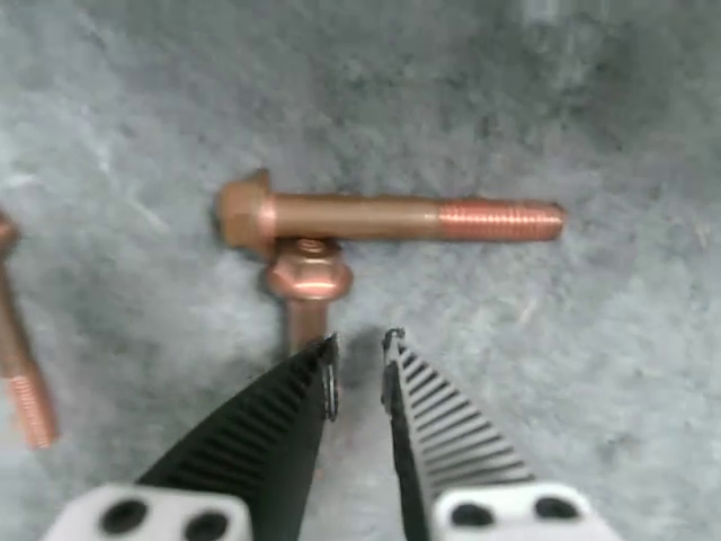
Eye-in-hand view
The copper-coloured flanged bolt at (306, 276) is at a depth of 11.7 centimetres.
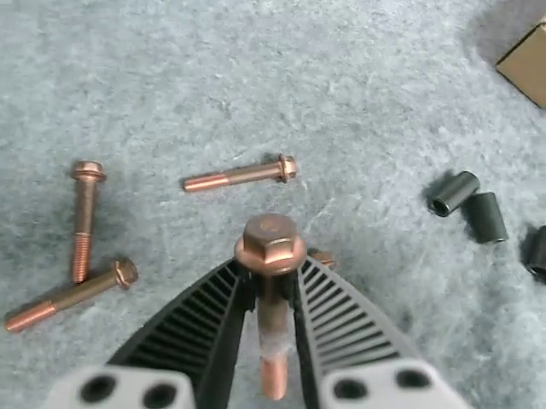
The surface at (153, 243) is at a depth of 24.4 centimetres.
